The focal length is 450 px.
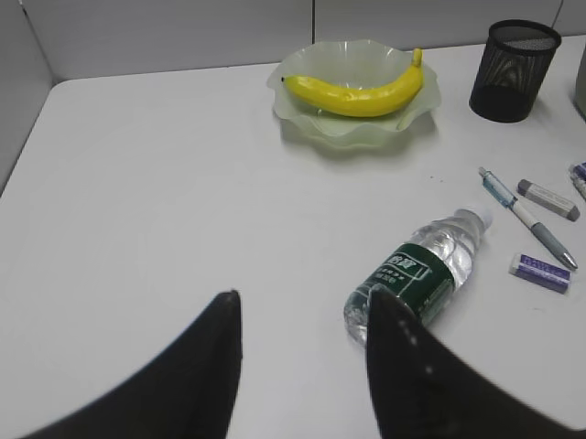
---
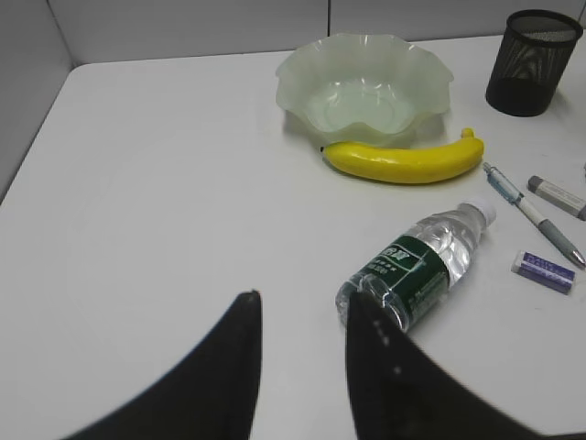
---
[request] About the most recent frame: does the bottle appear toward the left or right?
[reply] Right
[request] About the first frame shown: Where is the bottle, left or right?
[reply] Right
